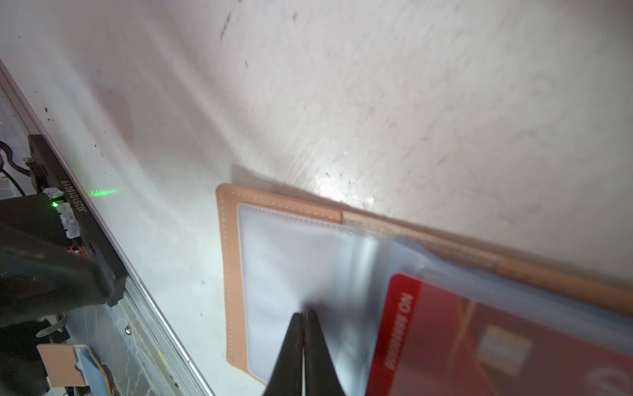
Find which of pixel x=125, y=66 and the red credit card @ x=445, y=336 lies farther from the camera.

pixel x=125, y=66

Pixel x=440, y=210 vs pixel x=232, y=165, which is nearer the lens?

pixel x=440, y=210

How far from the red credit card @ x=445, y=336 is pixel x=204, y=279 in mm?

131 millimetres

Tell me how far it is between pixel x=125, y=66 and pixel x=232, y=165. In mm, please.

94 millimetres

